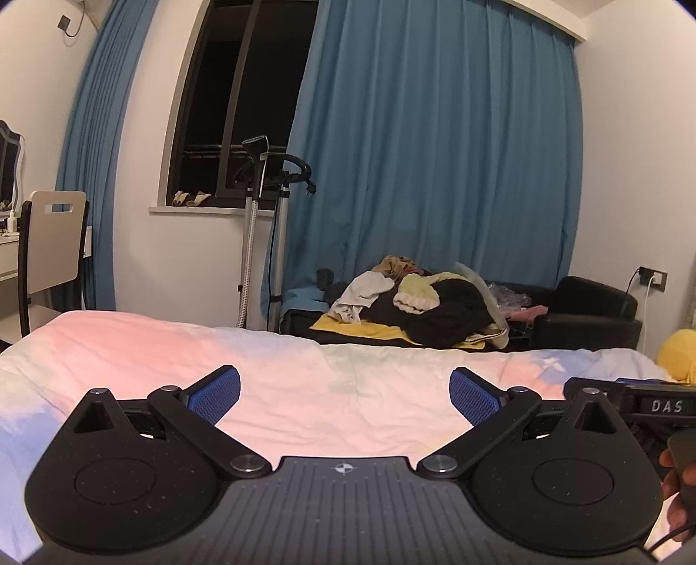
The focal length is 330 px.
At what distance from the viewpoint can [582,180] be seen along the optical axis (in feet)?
5.109

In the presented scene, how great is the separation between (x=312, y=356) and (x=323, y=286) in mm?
1087

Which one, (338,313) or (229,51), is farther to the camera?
(229,51)

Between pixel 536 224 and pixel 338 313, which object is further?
pixel 536 224

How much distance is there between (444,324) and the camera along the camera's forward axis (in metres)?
1.034

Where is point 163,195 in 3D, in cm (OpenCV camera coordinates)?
(-97.9, -51.4, 150.1)

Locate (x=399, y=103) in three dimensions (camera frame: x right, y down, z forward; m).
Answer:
(0.266, -0.904, 1.360)

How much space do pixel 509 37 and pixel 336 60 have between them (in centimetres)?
107.2

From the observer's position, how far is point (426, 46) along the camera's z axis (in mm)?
1295

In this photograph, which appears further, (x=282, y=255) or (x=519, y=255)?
(x=519, y=255)

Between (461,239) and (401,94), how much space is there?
0.793 m

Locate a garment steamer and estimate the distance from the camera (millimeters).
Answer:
[252, 226], 1176 millimeters

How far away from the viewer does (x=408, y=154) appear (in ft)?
4.765

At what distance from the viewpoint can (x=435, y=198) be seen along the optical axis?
150.3cm

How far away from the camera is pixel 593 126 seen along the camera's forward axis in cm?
136.9

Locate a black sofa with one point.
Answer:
(587,313)

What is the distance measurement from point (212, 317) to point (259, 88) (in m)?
1.260

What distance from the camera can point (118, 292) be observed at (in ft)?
5.126

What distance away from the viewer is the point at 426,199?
1494 mm
